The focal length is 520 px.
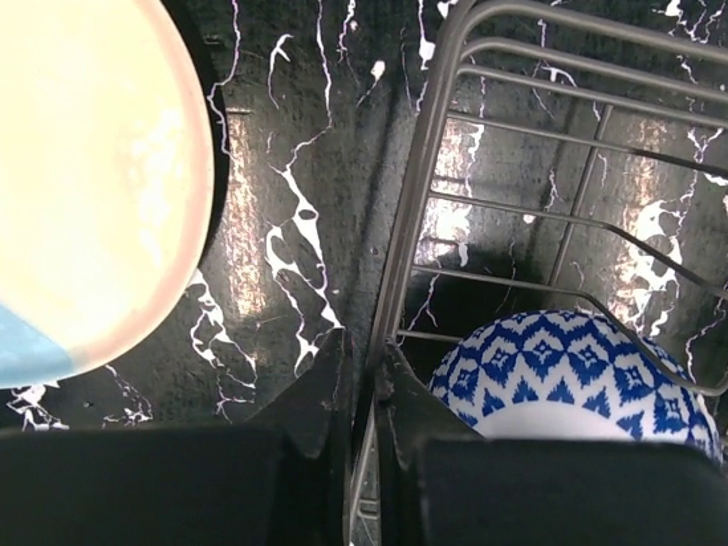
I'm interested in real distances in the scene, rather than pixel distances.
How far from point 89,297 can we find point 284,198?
0.095 meters

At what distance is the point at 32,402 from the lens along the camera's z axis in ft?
0.822

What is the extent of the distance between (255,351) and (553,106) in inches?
6.69

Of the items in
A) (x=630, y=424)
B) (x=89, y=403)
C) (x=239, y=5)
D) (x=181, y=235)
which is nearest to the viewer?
(x=630, y=424)

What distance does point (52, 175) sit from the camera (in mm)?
206

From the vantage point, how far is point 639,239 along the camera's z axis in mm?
231

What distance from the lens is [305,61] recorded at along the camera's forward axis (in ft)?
0.660

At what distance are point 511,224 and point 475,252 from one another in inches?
0.78

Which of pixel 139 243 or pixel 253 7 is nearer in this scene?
pixel 253 7

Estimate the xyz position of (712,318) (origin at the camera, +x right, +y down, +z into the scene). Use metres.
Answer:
(0.170, 0.022, 0.246)

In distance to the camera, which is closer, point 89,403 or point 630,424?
point 630,424

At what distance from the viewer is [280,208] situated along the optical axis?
0.725ft

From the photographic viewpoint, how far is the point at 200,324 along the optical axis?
23.8 cm

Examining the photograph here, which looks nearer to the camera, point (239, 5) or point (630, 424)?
point (630, 424)

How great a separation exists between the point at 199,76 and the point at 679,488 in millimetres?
210

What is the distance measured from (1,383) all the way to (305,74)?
19.0 cm

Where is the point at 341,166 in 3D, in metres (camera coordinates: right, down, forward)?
(-0.009, -0.044, 0.216)

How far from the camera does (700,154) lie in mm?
218

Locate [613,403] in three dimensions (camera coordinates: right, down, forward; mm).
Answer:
(77, 40, 157)

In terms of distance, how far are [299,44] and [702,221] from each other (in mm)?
192

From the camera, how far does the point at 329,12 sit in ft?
0.641

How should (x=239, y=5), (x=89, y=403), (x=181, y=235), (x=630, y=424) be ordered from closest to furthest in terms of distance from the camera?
(x=630, y=424)
(x=239, y=5)
(x=181, y=235)
(x=89, y=403)

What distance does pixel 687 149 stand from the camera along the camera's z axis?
0.217 m
